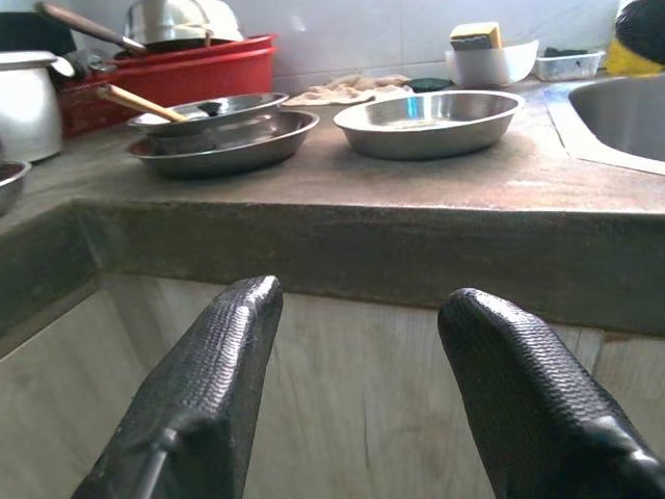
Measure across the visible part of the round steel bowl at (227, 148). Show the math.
True span ≈ 14.3 cm
Endpoints: (145, 164), (306, 133)
Span in pixels = √((306 - 145)² + (164 - 133)²) = 164 px
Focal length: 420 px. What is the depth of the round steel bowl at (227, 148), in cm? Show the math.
Distance from the camera = focal length × true span / span in pixels = 420 × 14.3 / 164 = 36.6 cm
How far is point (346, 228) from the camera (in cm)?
28.5
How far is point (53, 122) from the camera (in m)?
0.55
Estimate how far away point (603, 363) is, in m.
0.29
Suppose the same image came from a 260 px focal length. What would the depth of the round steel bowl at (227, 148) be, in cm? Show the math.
Distance from the camera = focal length × true span / span in pixels = 260 × 14.3 / 164 = 22.7 cm
